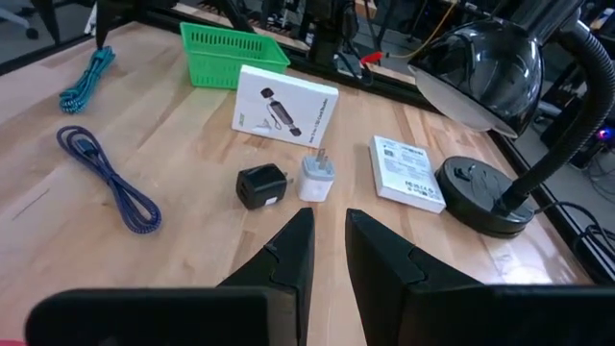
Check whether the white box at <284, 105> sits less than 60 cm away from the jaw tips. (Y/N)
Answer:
Y
